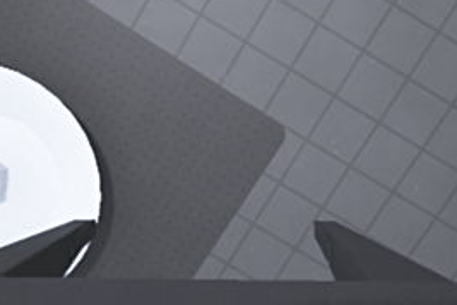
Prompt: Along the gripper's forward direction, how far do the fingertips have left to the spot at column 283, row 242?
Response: It's 17.8 centimeters.

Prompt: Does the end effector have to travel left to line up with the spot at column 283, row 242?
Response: Nope

